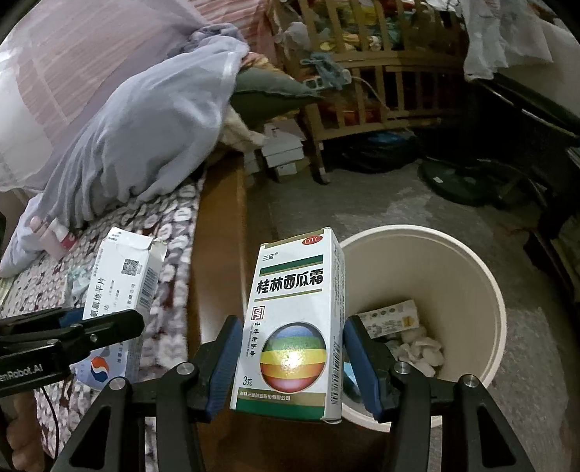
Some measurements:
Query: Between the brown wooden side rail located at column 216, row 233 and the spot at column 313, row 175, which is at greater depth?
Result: The spot at column 313, row 175
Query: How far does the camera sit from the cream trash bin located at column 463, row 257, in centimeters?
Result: 26.4 cm
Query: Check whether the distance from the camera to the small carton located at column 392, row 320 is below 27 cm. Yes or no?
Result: No
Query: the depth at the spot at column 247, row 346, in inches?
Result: 4.3 in
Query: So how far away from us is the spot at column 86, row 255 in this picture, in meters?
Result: 0.417 m
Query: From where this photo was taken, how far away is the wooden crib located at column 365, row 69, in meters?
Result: 0.714 m
